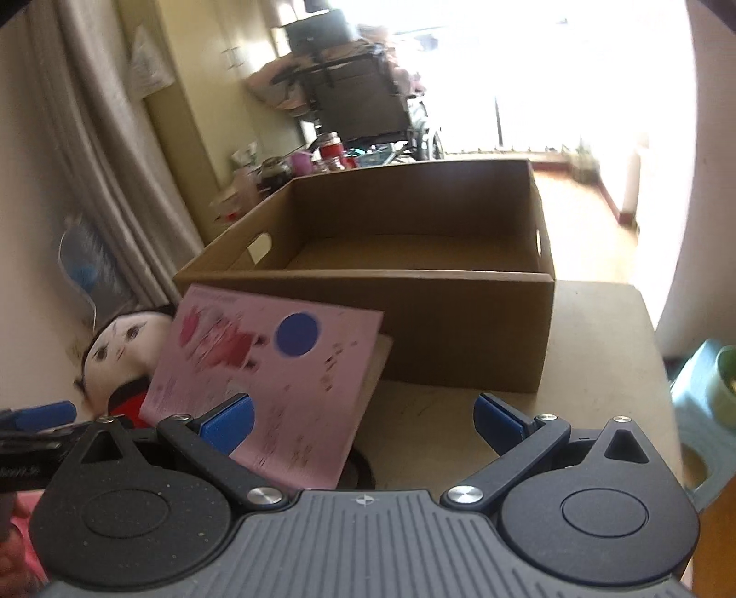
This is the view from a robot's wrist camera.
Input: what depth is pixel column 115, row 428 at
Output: Roughly 7.1 cm from the viewpoint.
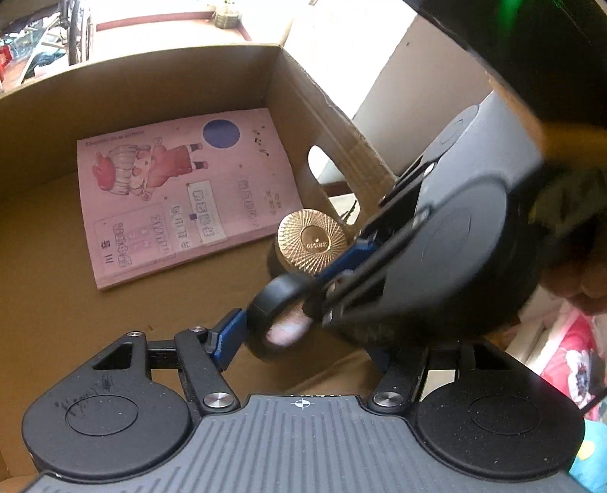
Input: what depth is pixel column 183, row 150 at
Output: Roughly 21.4 cm from the viewpoint.
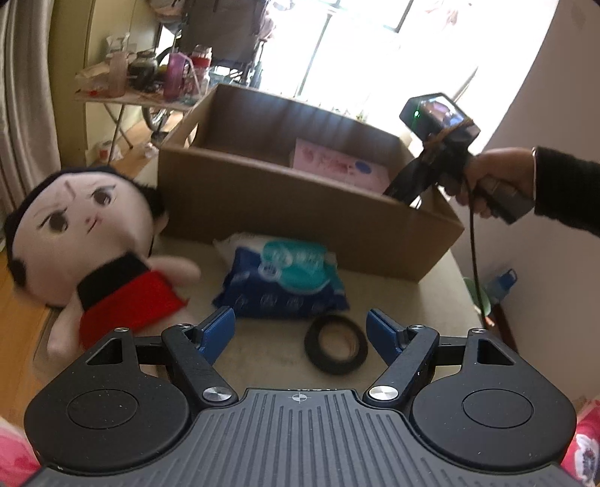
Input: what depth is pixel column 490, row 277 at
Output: Roughly 111.0 cm from the viewpoint.
